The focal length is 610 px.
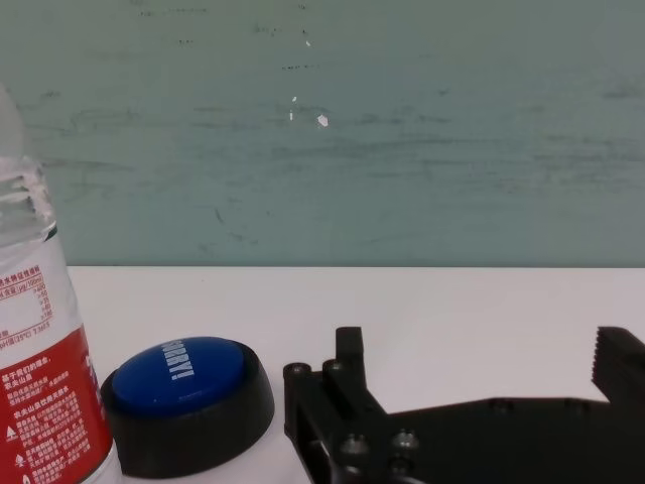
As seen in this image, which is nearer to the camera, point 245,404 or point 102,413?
point 102,413

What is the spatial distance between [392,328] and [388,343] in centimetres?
2.1

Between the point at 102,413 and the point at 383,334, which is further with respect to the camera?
the point at 383,334

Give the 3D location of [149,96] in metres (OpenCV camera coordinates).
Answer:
(-0.153, -0.130, 0.518)

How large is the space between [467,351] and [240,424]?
0.477ft

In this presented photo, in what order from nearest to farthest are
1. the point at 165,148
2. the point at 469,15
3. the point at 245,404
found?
the point at 245,404 < the point at 469,15 < the point at 165,148

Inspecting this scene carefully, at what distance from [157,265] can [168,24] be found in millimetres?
214

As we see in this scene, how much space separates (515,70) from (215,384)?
302mm

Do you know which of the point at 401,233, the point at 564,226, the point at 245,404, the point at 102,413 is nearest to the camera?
the point at 102,413

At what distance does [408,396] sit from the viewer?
323mm

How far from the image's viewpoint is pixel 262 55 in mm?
479

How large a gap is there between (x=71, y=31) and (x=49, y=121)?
0.08 metres

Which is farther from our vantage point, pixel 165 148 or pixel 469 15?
pixel 165 148

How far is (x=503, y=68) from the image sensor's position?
43.4 cm

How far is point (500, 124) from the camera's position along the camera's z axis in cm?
44.7

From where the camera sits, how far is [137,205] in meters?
0.56

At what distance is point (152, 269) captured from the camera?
56.3cm

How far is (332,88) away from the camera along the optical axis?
0.47 m

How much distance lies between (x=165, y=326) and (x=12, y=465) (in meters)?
0.24

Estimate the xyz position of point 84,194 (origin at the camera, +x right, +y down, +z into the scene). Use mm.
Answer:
(-230, -52, 570)

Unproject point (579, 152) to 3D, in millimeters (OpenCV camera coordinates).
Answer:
(177, -70, 439)

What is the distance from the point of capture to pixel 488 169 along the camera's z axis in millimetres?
461

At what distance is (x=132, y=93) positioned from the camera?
52.1 centimetres
